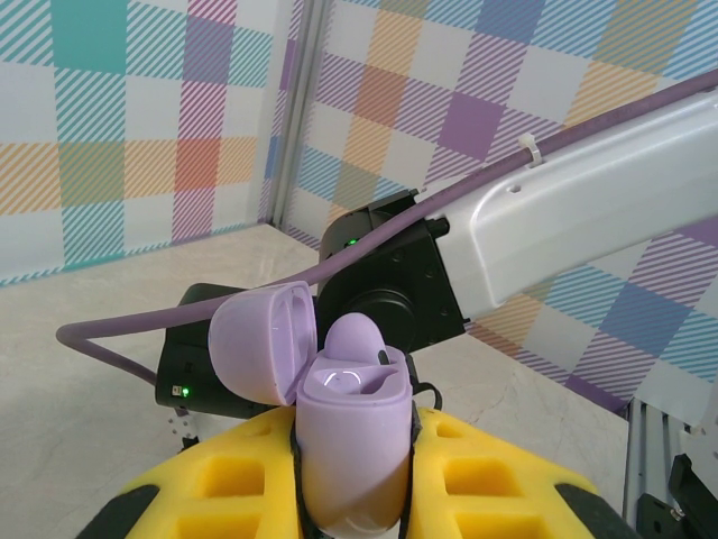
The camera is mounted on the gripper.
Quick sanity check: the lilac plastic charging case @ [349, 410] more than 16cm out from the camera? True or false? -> False.
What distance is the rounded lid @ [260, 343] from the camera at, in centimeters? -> Roughly 7.4cm.
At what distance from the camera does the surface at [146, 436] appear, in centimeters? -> Roughly 40.5cm.
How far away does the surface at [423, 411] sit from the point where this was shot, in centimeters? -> Roughly 8.5cm.
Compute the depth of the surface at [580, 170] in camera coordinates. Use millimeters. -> Roughly 191mm.
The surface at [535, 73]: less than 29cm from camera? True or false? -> False.
